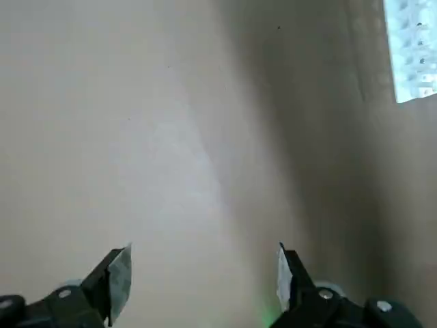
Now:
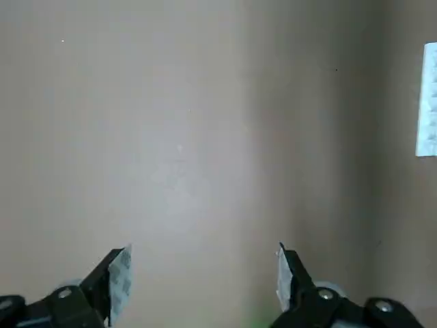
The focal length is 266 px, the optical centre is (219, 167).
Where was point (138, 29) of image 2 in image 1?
[41, 44]
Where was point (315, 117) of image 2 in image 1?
[269, 89]
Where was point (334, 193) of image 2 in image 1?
[312, 167]
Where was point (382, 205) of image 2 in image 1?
[370, 167]
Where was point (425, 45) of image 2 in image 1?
out of view
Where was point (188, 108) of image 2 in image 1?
[125, 118]
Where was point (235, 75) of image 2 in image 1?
[165, 66]
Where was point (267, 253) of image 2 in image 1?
[256, 245]
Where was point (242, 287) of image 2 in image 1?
[240, 284]
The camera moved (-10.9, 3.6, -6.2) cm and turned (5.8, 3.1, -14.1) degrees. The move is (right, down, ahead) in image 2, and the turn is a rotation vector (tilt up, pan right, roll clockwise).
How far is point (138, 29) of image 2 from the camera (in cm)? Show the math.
Match in image 1: (41, 44)
Lens distortion: small
With the camera's turn undone = (41, 44) rotated by (-5.8, -3.1, 14.1) degrees = (61, 31)
Parallax in x = 61 − 138 = -77 px
Pixels from centre = 61 − 219 = -158 px
Depth = (focal length × move right − pixels from centre × move ahead) ÷ parallax = (266 × (-10.9) − (-158) × (-6.2)) ÷ (-77) = (-2899.4 − 979.6) ÷ (-77) = -3879 ÷ (-77) = 50.4 cm
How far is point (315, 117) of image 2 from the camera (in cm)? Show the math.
Match in image 1: (269, 89)
Lens distortion: small
With the camera's turn undone = (269, 89) rotated by (-5.8, -3.1, 14.1) degrees = (267, 130)
Parallax in x = 267 − 315 = -48 px
Pixels from centre = 267 − 219 = 48 px
Depth = (focal length × move right − pixels from centre × move ahead) ÷ parallax = (266 × (-10.9) − 48 × (-6.2)) ÷ (-48) = (-2899.4 − (-297.6)) ÷ (-48) = -2601.8 ÷ (-48) = 54.2 cm
